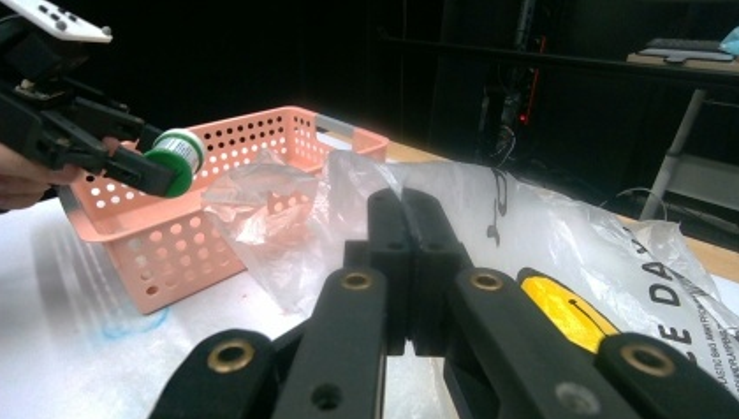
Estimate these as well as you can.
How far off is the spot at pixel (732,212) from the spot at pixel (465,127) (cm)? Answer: ~98.2cm.
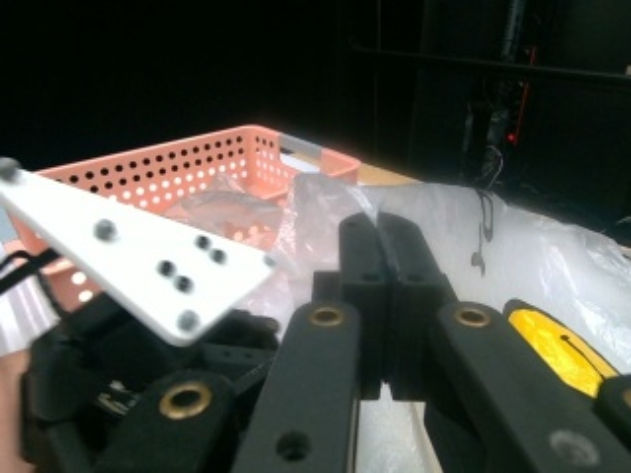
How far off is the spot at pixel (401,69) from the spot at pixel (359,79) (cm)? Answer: ~16.3cm.
